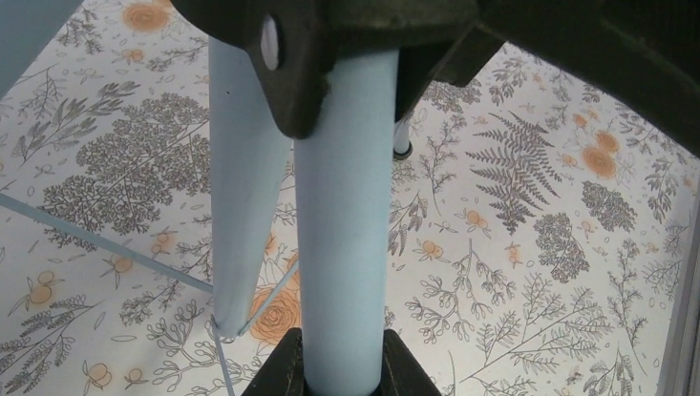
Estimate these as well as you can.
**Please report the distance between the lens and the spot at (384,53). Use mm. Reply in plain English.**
56 mm, roughly.

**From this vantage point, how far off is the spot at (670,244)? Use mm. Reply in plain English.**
It's about 420 mm away.

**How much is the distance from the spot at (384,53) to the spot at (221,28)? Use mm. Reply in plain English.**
I'd say 31 mm.

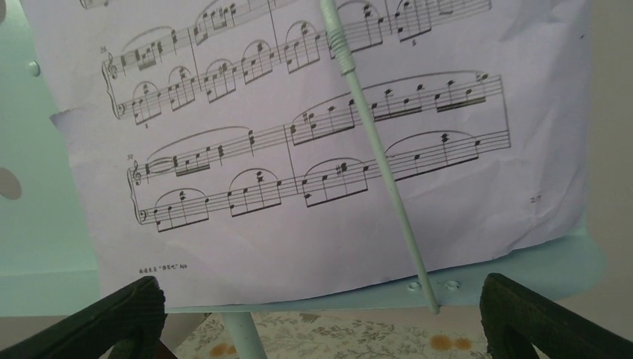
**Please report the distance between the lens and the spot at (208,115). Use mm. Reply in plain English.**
124 mm, roughly.

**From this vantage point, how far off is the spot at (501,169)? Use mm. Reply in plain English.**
It's about 110 mm away.

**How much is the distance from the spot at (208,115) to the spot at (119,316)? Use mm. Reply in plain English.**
I'd say 75 mm.

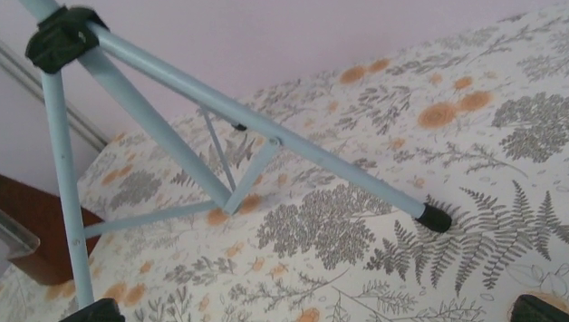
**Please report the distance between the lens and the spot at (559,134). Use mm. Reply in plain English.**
317 mm, roughly.

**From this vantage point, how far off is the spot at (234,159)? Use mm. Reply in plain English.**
It's about 570 mm away.

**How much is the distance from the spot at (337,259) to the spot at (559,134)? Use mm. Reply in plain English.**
I'd say 221 mm.

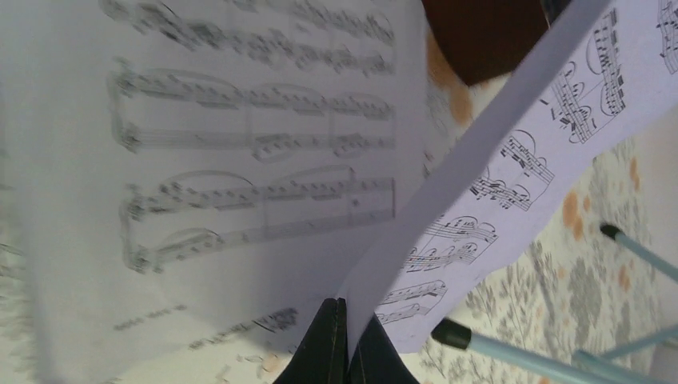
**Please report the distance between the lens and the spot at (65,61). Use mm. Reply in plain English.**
121 mm, roughly.

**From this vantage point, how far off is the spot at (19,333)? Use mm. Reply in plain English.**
It's about 120 mm away.

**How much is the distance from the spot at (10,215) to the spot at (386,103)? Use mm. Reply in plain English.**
I'd say 184 mm.

